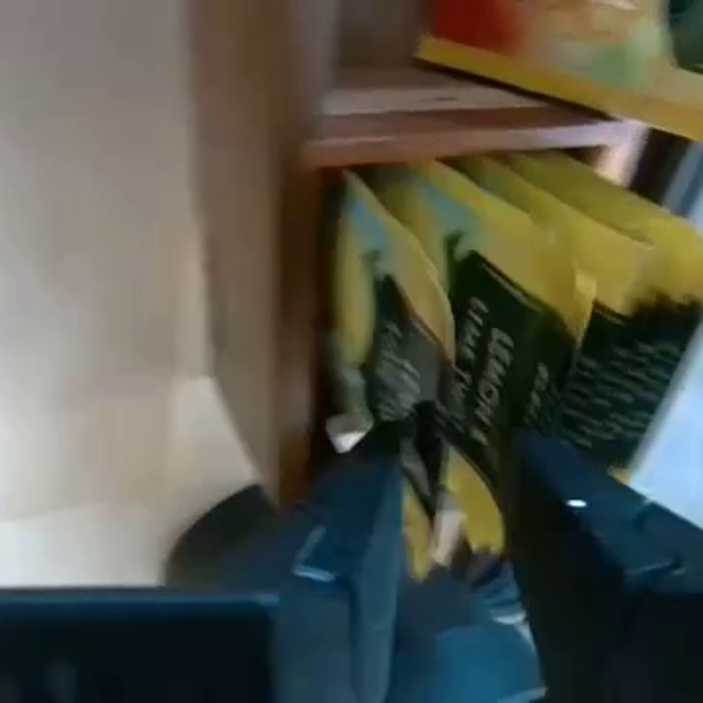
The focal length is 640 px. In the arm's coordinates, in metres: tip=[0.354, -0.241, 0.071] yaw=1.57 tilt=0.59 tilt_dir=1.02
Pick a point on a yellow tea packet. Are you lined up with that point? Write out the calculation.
Yellow tea packet: at (444, 311)
Spot straight below the gripper: (463, 458)
Gap right in the image ≈ -0.001 m
Gap up in the image ≈ 0.027 m
Image right, in the arm's axes = (cos(yaw), sin(yaw)) = (cos(1.57), sin(1.57)) = (0.001, 1.000)
Image up, in the arm's axes = (-sin(yaw), cos(yaw)) = (-1.000, 0.001)
Move = gap right × image right + gap up × image up = -0.001 × (0.001, 1.000) + 0.027 × (-1.000, 0.001) = (-0.027, -0.001) m
Goal = tip + move = (0.354, -0.241) + (-0.027, -0.001) = (0.327, -0.242) m
Distance to move = √((-0.027)² + (-0.001)²) = 0.027 m
Lined up (within 0.02 m)? 0.027 ≥ 0.02, so no
